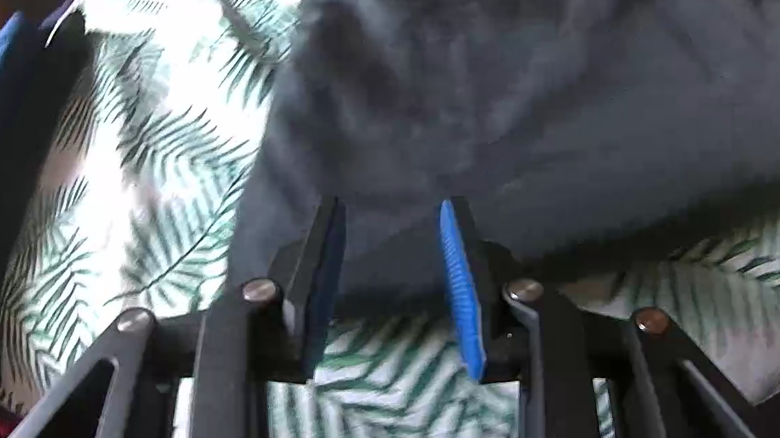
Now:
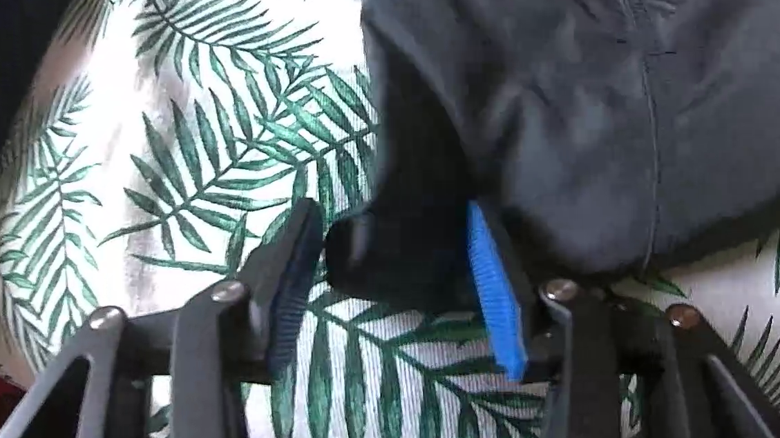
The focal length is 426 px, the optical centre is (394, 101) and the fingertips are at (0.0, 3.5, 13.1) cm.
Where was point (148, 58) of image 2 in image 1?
[130, 168]
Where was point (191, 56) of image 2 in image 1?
[161, 167]
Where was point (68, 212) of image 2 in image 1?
[77, 284]
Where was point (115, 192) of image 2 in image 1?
[112, 270]
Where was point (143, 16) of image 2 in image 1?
[123, 133]
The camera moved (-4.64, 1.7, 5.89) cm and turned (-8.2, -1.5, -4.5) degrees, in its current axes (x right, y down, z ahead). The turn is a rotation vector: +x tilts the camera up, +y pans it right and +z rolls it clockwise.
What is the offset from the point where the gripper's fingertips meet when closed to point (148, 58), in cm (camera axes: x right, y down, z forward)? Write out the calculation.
In image 1: (130, 168)
Lens distortion: too large to triangulate
Estimated depth ≈ 18.3 cm
Right of the camera ≈ -12.1 cm
Down from the camera ≈ -2.1 cm
From the fingertips = (right, down, depth) − fingertips = (-12.1, -2.1, 18.3) − (0.0, 3.5, 13.1) = (-12.1, -5.6, 5.2) cm
Is that point where the fingertips would close? no
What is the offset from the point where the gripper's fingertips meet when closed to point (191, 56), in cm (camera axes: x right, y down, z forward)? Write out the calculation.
In image 1: (161, 167)
Lens distortion: too large to triangulate
Estimated depth ≈ 19.0 cm
Right of the camera ≈ -9.9 cm
Down from the camera ≈ -2.2 cm
From the fingertips = (right, down, depth) − fingertips = (-9.9, -2.2, 19.0) − (0.0, 3.5, 13.1) = (-9.9, -5.7, 5.9) cm
Is that point where the fingertips would close? no
